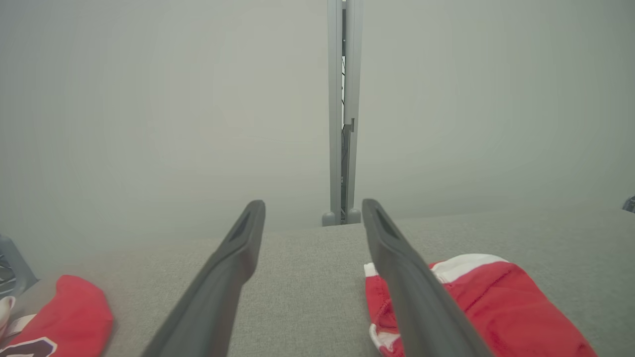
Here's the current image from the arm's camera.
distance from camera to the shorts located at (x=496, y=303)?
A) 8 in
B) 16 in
A) 8 in
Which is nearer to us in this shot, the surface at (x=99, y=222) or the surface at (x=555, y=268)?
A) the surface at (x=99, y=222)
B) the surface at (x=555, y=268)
B) the surface at (x=555, y=268)
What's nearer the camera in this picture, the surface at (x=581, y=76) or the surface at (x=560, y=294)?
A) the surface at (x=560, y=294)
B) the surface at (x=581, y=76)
A) the surface at (x=560, y=294)
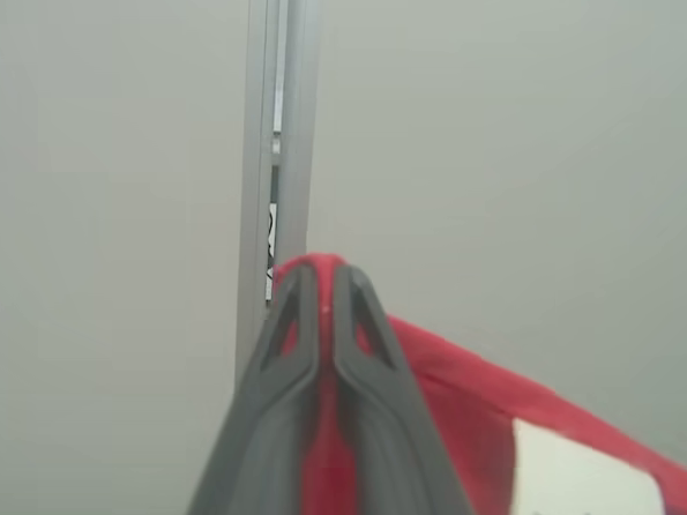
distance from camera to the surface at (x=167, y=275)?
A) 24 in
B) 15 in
A) 24 in
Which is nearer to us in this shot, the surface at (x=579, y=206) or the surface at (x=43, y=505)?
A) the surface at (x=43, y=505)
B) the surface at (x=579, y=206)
A) the surface at (x=43, y=505)
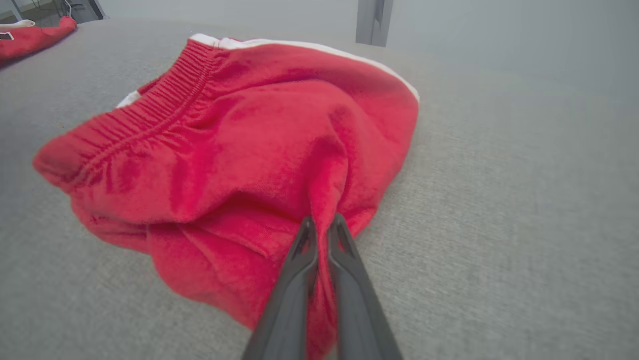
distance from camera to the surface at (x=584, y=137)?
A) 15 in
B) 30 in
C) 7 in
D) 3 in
C) 7 in
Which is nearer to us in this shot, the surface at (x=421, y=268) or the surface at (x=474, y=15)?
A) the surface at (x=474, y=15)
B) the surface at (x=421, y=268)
B) the surface at (x=421, y=268)
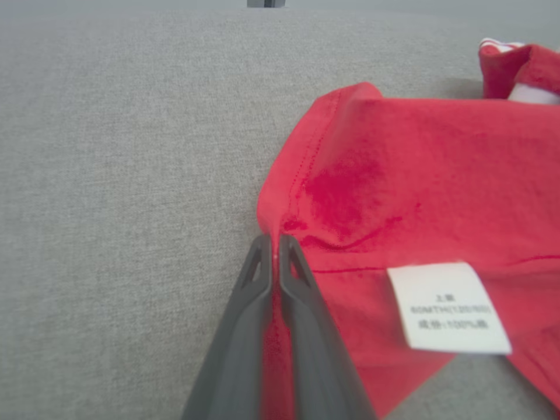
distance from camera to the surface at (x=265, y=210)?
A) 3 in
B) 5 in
B) 5 in
